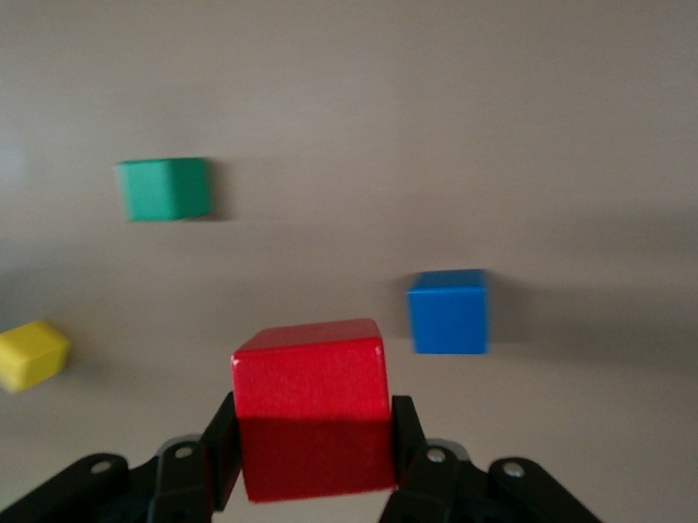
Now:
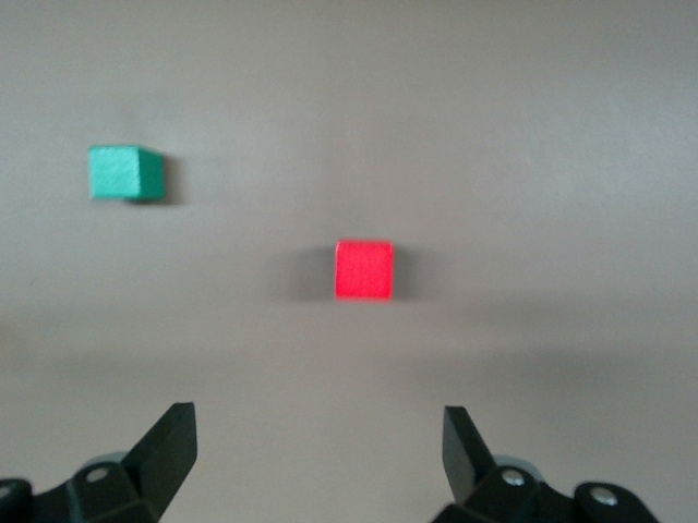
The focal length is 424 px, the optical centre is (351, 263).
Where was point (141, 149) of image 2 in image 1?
[176, 162]
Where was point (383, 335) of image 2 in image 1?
[483, 396]
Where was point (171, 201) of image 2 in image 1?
[220, 215]
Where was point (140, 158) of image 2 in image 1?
[175, 173]
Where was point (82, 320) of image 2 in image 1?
[149, 341]
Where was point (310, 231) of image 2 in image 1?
[384, 256]
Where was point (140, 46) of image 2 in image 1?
[172, 23]
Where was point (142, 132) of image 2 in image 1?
[184, 133]
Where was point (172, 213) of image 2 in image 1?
[221, 231]
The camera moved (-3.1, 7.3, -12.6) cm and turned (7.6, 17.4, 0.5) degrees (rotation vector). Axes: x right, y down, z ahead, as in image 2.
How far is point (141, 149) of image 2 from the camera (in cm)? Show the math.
Same point in image 1: (176, 162)
Lens distortion: small
Without the rotation = (176, 162) rotated by (-7.6, -17.4, -0.5) degrees = (4, 209)
Shift in x = 4 − 141 = -137 px
Pixels from centre = 4 − 351 = -347 px
Depth = (focal length × move right − pixels from centre × move ahead) / shift = (424 × (-3.1) − (-347) × (-12.6)) / (-137) = (-1314.4 − 4372.2) / (-137) = -5686.6 / (-137) = 41.5 cm
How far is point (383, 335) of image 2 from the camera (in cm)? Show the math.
Same point in image 1: (483, 396)
Lens distortion: small
Without the rotation = (483, 396) rotated by (-7.6, -17.4, -0.5) degrees = (355, 452)
Shift in y = 452 − 335 = 117 px
Pixels from centre = 452 − 263 = 189 px
Depth = (focal length × move down − pixels from centre × move ahead) / shift = (424 × 7.3 − 189 × (-12.6)) / 117 = (3095.2 − (-2381.4)) / 117 = 5476.6 / 117 = 46.8 cm
